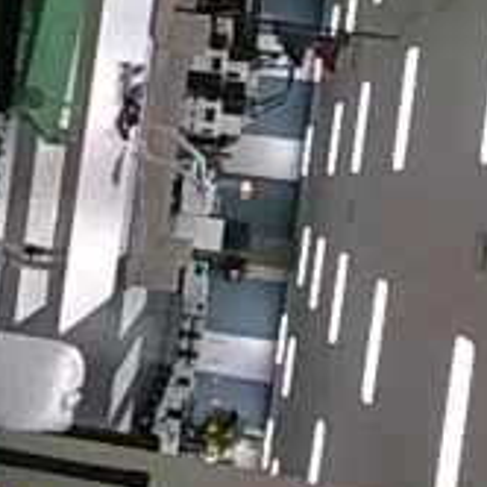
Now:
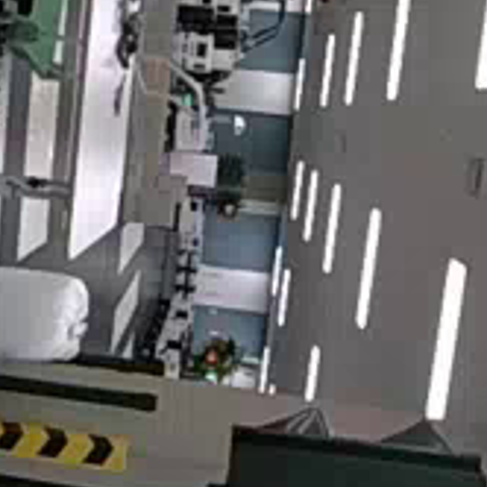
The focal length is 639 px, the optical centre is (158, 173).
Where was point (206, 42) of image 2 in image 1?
[215, 107]
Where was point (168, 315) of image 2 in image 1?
[170, 382]
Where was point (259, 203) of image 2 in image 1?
[265, 269]
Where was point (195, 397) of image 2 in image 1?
[190, 477]
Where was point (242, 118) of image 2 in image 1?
[248, 183]
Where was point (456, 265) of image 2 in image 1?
[463, 343]
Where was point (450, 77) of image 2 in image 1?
[455, 151]
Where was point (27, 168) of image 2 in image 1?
[29, 233]
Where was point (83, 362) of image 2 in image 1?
[76, 434]
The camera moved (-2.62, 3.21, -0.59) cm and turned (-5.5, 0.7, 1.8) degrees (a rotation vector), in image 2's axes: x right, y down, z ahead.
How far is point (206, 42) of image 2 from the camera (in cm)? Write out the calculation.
In image 1: (215, 107)
Lens distortion: small
Corrected for the turn = (215, 107) rotated by (5.5, -0.7, -1.8) degrees = (205, 43)
Disparity in x = 205 - 206 = -1 px, too small to triangulate
Estimated depth ≈ 929.3 cm
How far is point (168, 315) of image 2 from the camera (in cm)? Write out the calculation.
In image 1: (170, 382)
Lens distortion: small
Corrected for the turn = (170, 382) rotated by (5.5, -0.7, -1.8) degrees = (167, 316)
Disparity in x = 167 - 168 = -1 px, too small to triangulate
Estimated depth ≈ 1107.2 cm
